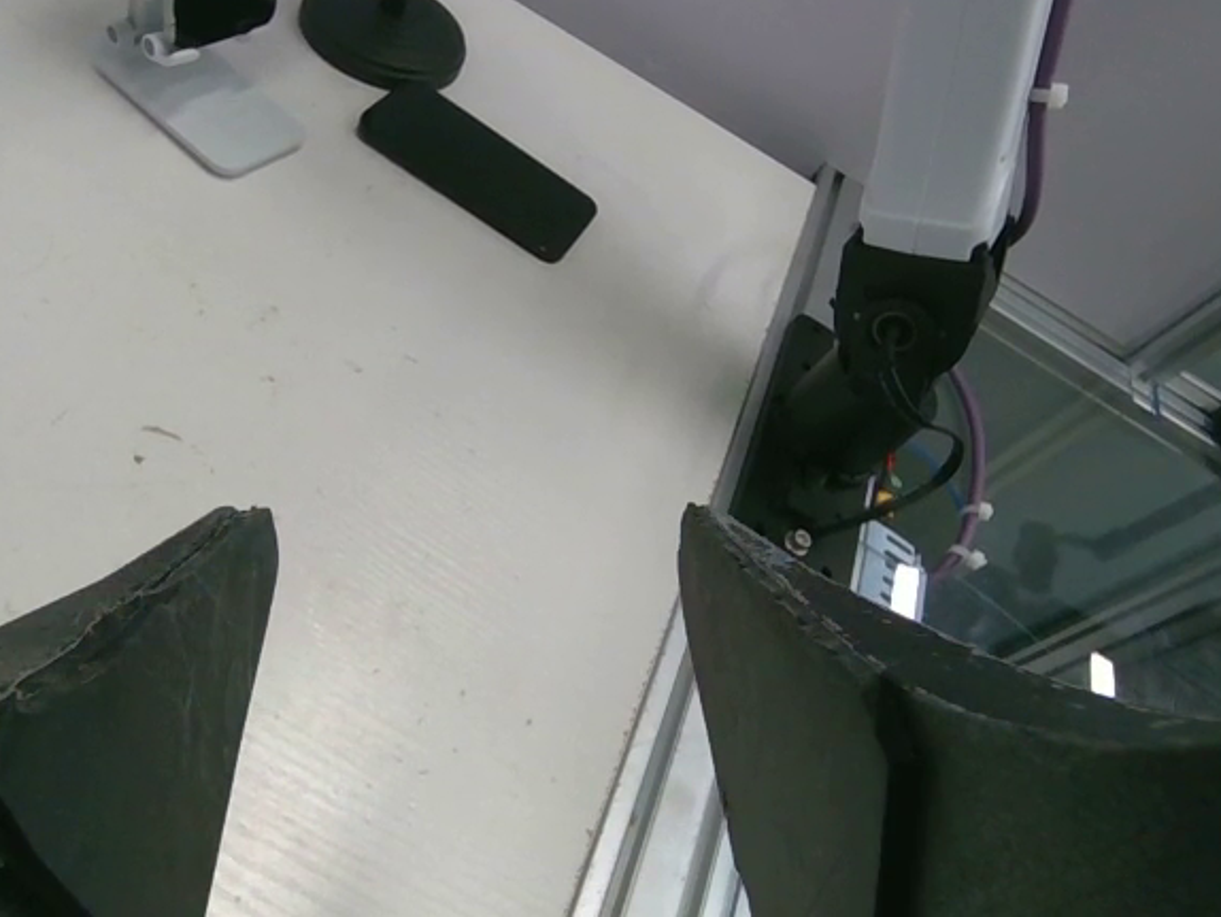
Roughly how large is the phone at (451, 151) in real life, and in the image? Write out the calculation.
Actual size ≈ 14.5 cm
Edge pixels: (379, 101), (575, 237)
Size in the image = √((575 - 379)² + (237 - 101)²) = 239 px
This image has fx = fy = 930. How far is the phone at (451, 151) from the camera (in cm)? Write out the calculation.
Distance = focal length × actual size / size in the image = 930 × 14.5 / 239 = 56.4 cm
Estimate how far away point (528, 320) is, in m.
0.507
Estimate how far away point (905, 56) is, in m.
0.378
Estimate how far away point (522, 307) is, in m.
0.512
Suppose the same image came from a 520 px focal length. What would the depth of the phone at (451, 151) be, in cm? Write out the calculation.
Distance = focal length × actual size / size in the image = 520 × 14.5 / 239 = 31.5 cm
